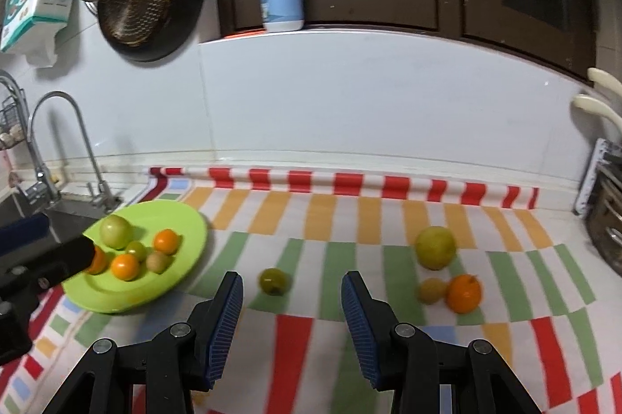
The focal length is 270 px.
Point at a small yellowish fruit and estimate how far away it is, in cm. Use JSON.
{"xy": [432, 291], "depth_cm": 23.5}
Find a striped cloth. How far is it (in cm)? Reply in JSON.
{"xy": [310, 348], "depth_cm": 21.8}
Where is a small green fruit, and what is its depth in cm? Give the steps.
Pixel: (275, 281)
Endpoints: (258, 280), (289, 283)
Size in the image = √((289 − 258)² + (283 − 280)²) = 31 px
Actual size ≈ 3.2 cm
Distance from the camera = focal length × actual size ÷ size in the image = 270 × 3.2 ÷ 31 = 27.9 cm
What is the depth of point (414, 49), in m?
0.30
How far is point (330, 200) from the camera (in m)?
0.41
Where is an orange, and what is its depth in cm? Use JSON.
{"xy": [464, 293], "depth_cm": 21.6}
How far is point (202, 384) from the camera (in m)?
0.06
